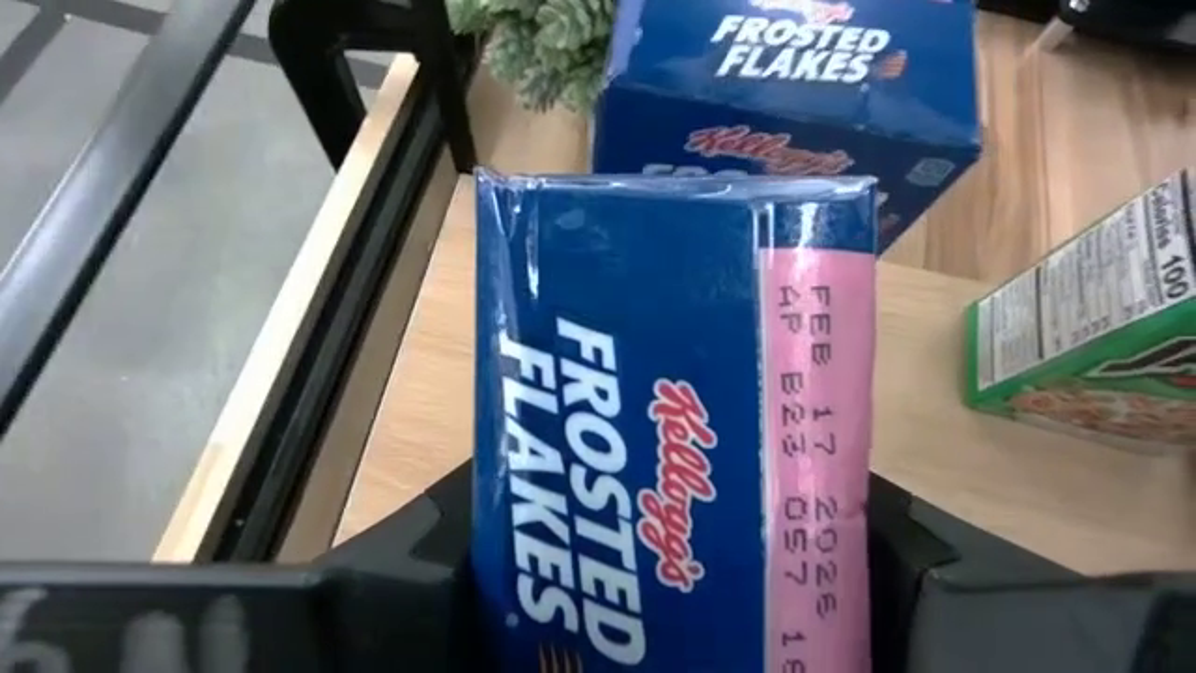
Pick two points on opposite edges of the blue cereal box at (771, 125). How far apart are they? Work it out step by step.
Actual size ≈ 7.2 cm
Edges: (595, 125), (978, 125)
Size in the image = 978 - 595 = 383 px
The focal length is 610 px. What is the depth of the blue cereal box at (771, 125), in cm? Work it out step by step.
Depth = focal length × actual size / size in the image = 610 × 7.2 / 383 = 11.5 cm
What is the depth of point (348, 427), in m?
0.232
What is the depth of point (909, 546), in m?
0.063
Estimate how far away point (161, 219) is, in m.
1.177
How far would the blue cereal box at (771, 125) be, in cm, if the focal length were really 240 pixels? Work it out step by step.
Depth = focal length × actual size / size in the image = 240 × 7.2 / 383 = 4.5 cm
